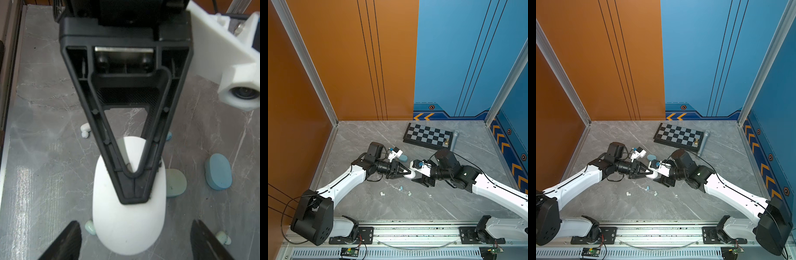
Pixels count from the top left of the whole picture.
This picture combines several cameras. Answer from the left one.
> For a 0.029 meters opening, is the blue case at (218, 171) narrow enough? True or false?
False
